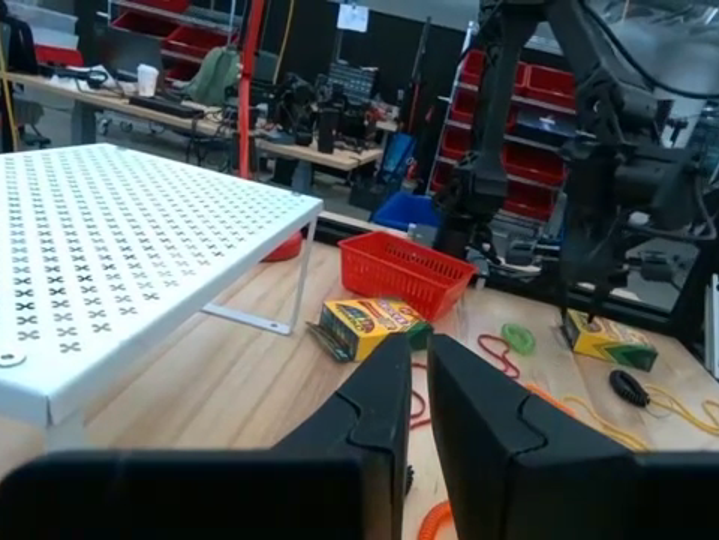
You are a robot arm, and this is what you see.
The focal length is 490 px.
**how far away is the surface at (101, 59) from the camera in this shot
Give it in cm. Return JSON.**
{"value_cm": 241.4}

**In this picture, how far from the camera is the surface at (149, 233)? Give it in cm. Return JSON.**
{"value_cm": 28.4}

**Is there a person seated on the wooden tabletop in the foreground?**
No, there is not.

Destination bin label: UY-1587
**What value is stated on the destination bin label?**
UY-1587

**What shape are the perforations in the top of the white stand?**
Cross-shaped, like an X.

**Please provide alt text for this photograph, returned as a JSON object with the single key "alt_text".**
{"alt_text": "View past dark gripper fingers of a wooden tabletop with a white perforated stand, a red basket, yellow and green boxes and coloured cords, with a workshop behind."}

